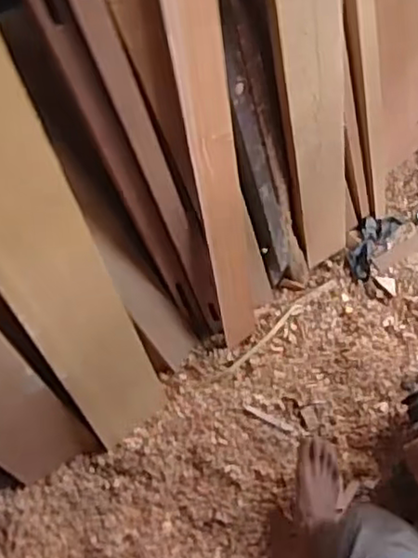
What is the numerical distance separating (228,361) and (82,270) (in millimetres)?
530

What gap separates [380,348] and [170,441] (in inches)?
19.47

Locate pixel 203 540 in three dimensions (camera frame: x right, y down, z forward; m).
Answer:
(-0.002, 0.503, 1.342)

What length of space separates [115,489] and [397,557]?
78.4 cm

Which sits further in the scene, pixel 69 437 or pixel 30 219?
pixel 69 437

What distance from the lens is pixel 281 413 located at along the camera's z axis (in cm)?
141.8

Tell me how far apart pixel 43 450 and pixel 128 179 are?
60.2cm

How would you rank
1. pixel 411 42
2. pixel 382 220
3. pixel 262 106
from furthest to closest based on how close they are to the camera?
pixel 382 220, pixel 411 42, pixel 262 106

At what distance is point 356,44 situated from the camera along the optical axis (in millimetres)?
1054

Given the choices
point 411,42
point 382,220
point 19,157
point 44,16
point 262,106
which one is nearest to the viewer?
point 44,16

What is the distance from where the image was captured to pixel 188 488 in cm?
137.5

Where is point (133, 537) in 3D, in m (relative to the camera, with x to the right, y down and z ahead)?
(-0.138, 0.494, 1.354)

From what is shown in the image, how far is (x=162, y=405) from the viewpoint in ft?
4.617

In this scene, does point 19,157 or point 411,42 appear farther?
point 411,42

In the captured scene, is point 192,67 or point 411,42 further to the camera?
point 411,42

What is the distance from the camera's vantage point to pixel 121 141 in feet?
3.053

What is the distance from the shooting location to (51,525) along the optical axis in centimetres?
136.0

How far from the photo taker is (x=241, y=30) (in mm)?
930

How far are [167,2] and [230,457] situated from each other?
928mm

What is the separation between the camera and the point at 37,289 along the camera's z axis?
996mm

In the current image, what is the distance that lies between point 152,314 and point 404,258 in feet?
2.043

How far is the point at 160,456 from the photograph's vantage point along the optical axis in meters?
1.392

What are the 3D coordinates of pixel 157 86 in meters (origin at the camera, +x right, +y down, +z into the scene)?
(-0.072, -0.279, 0.933)
